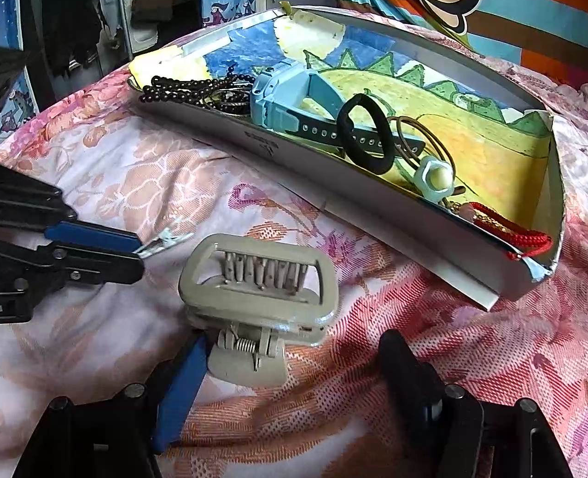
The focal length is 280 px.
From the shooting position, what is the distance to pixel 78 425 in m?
0.049

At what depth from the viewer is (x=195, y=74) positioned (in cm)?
23.5

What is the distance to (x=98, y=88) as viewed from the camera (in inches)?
11.14

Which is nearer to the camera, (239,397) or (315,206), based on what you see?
(239,397)

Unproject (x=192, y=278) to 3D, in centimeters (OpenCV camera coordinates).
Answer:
(-4.0, 1.5, 10.6)

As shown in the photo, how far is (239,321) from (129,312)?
0.189 feet

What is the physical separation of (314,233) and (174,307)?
0.262 ft

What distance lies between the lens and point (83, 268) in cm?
9.9

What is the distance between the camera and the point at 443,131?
18.6cm

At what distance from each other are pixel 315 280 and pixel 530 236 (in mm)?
102

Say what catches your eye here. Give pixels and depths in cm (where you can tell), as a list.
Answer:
- pale green ornament (435,177): 12.8 cm
- light blue watch (281,96): 16.5 cm
- red cord (515,230)
- shallow open box (430,263): 13.2 cm
- black hair tie (365,138)

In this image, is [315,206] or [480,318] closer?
[480,318]

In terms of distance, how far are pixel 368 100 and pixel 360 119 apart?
4.1cm

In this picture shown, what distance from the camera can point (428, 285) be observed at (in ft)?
0.438

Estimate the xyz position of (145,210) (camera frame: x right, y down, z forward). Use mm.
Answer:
(-87, -18, 150)

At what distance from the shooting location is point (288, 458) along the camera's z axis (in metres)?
0.069

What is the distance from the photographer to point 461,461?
40mm

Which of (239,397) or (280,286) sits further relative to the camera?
(280,286)
